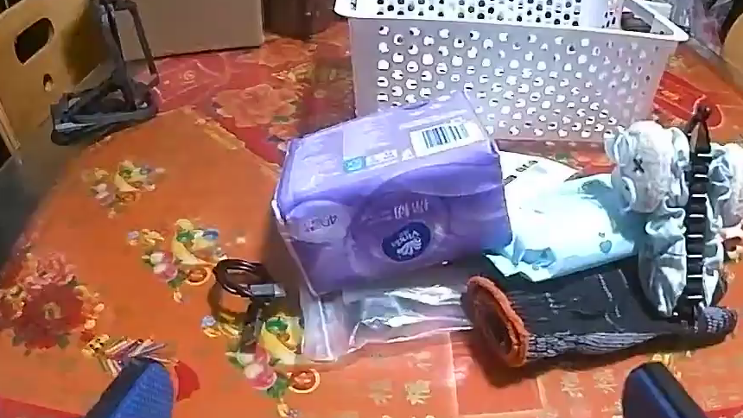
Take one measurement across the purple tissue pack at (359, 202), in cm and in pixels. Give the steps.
Real size ~ 11.9 cm
Edges: (278, 226), (499, 162)
Size in the image = sqrt((499 - 278)**2 + (226 - 162)**2) = 230 px
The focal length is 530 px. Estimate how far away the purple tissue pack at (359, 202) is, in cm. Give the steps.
Depth = focal length * real size / size in the image = 530 * 11.9 / 230 = 27.4 cm
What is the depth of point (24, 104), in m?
0.55
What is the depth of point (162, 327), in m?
0.30
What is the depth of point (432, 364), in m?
0.29
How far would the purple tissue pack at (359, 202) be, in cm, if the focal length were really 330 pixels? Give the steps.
Depth = focal length * real size / size in the image = 330 * 11.9 / 230 = 17.1 cm
